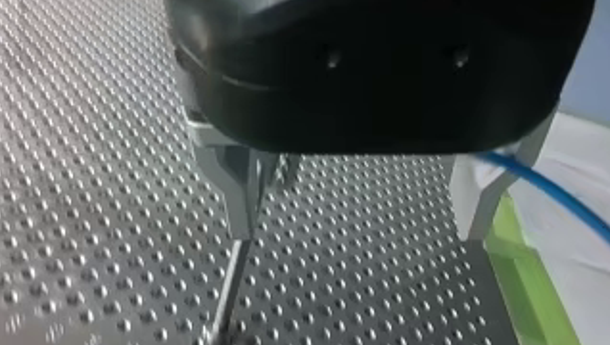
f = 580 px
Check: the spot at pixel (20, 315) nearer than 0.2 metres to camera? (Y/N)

N

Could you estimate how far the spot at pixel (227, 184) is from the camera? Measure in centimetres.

Looks like 15.0 centimetres.

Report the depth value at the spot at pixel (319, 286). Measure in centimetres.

38.1 centimetres.

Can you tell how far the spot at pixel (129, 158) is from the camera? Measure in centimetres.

I'd estimate 45.0 centimetres.

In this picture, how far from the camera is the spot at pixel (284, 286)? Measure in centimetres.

That's 37.2 centimetres.

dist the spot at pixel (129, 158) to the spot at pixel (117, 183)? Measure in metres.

About 0.036 metres.

